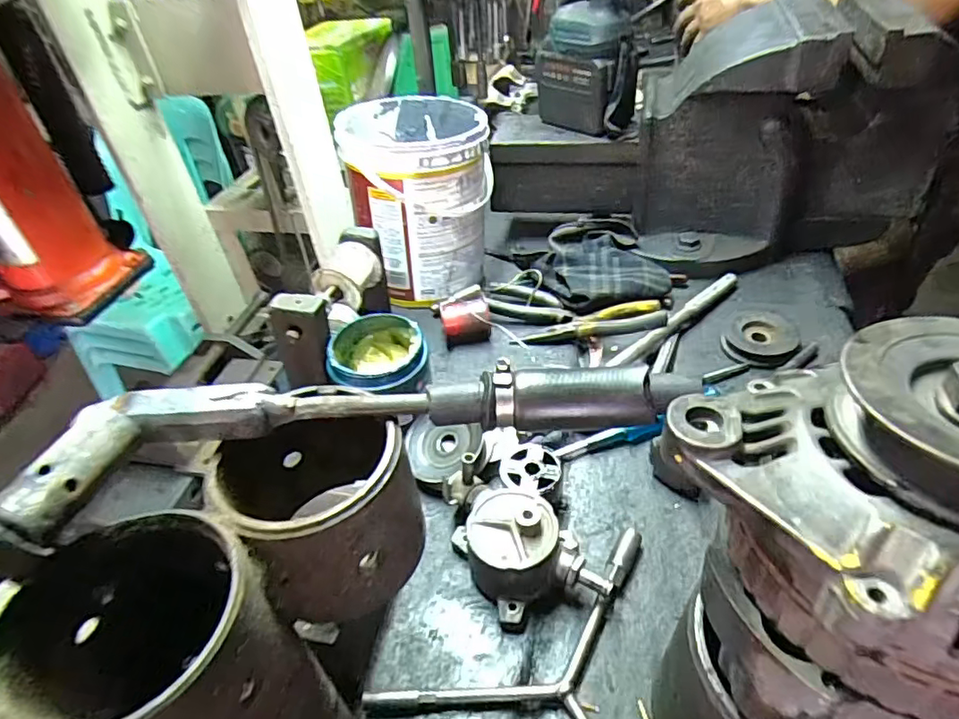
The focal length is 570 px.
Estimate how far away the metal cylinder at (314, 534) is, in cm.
28.4
